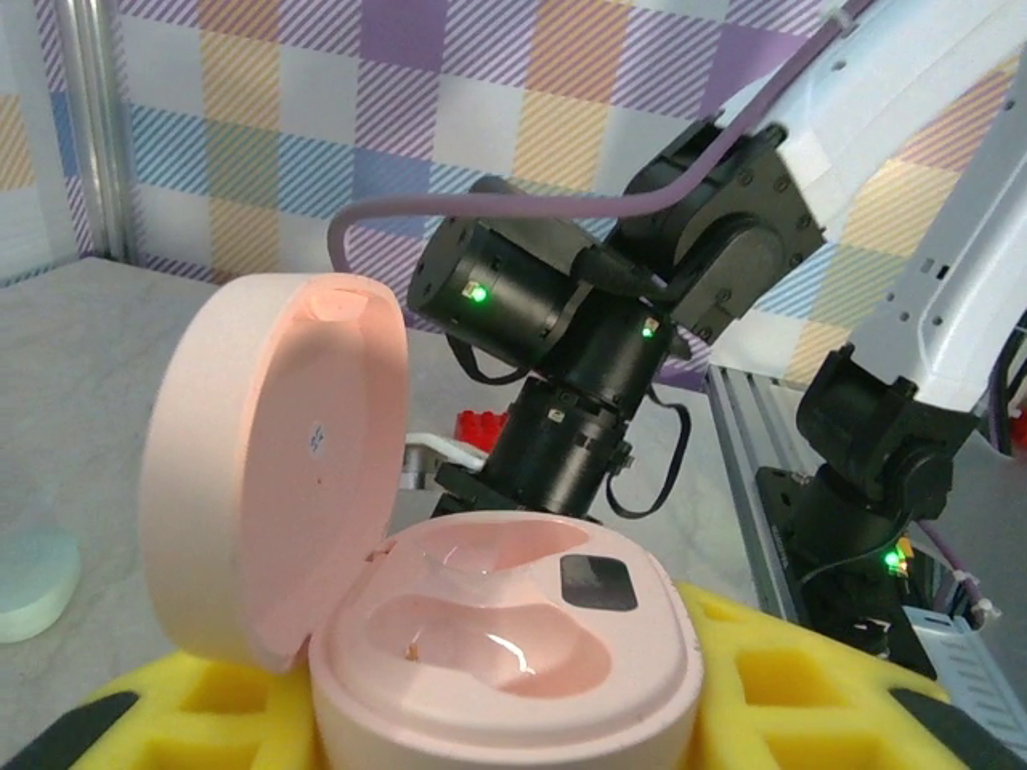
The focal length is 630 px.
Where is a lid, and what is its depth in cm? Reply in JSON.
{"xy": [273, 466], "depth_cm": 6.2}
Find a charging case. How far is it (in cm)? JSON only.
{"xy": [506, 642], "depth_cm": 6.3}
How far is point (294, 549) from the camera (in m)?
0.067
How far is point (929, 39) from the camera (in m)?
0.250
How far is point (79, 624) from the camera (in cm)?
31.1
